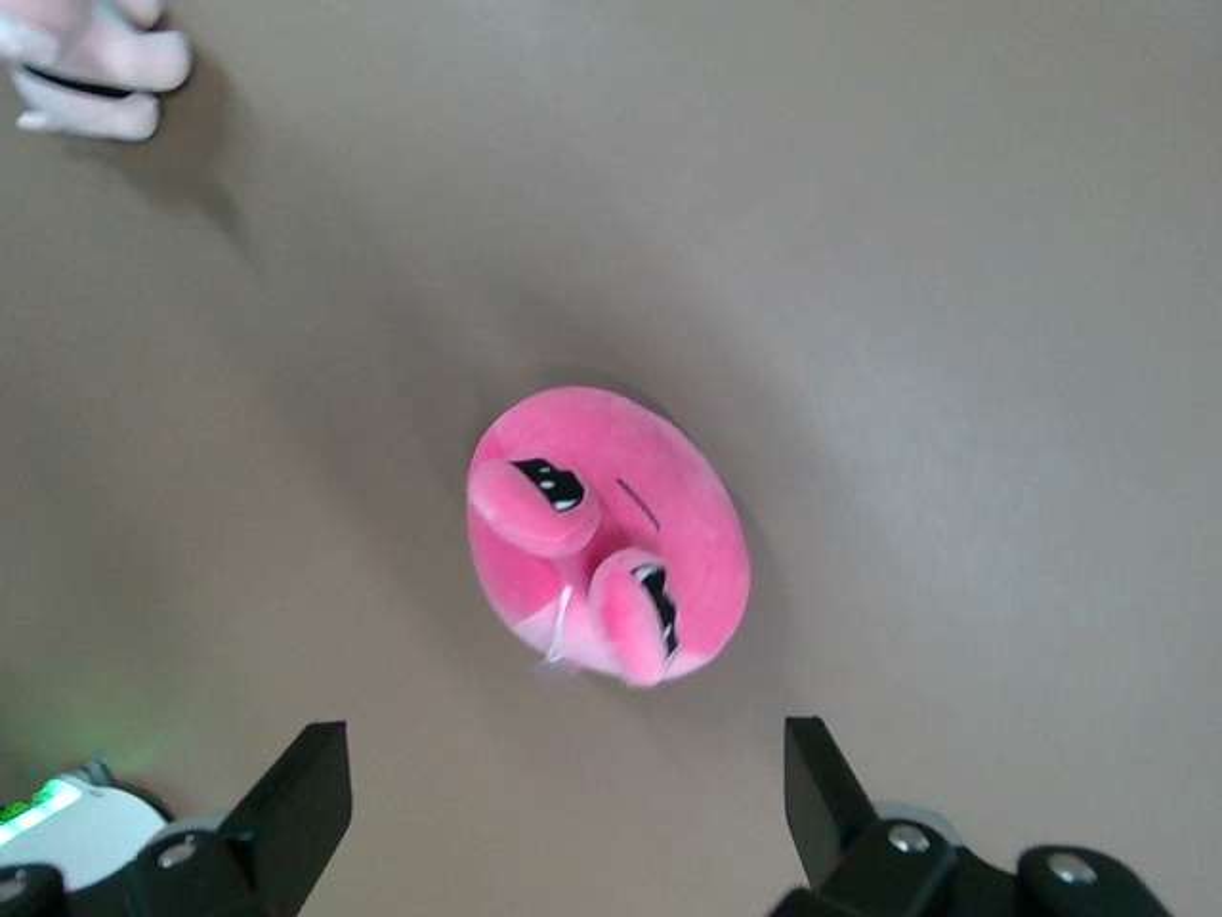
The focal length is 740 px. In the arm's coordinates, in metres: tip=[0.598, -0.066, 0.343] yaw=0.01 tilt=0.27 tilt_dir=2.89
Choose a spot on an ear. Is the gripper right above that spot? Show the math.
Ear: at (537, 505)
Where the gripper would land: (709, 547)
Gap right in the picture ≈ -0.065 m
Gap up in the picture ≈ 0.032 m
Picture right, in the arm's axes = (cos(yaw), sin(yaw)) = (cos(0.01), sin(0.01)) = (1.000, 0.010)
Picture up, in the arm's axes = (-sin(yaw), cos(yaw)) = (-0.010, 1.000)
Move = gap right · picture right + gap up · picture up = -0.065 · (1.000, 0.010) + 0.032 · (-0.010, 1.000) = (-0.065, 0.031) m
Target = tip + move = (0.598, -0.066) + (-0.065, 0.031) = (0.533, -0.035) m
Length of the move = √((-0.065)² + 0.031²) = 0.072 m
Lined up (within 0.02 m)? 0.072 ≥ 0.02, so no
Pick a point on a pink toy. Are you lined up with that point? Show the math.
Pink toy: at (608, 549)
Where the gripper would land: (709, 547)
Gap right in the picture ≈ -0.044 m
Gap up in the picture ≈ 0.005 m
Picture right, in the arm's axes = (cos(yaw), sin(yaw)) = (cos(0.01), sin(0.01)) = (1.000, 0.010)
Picture up, in the arm's axes = (-sin(yaw), cos(yaw)) = (-0.010, 1.000)
Move = gap right · picture right + gap up · picture up = -0.044 · (1.000, 0.010) + 0.005 · (-0.010, 1.000) = (-0.044, 0.005) m
Target = tip + move = (0.598, -0.066) + (-0.044, 0.005) = (0.554, -0.061) m
Length of the move = √((-0.044)² + 0.005²) = 0.044 m
Lined up (within 0.02 m)? 0.044 ≥ 0.02, so no
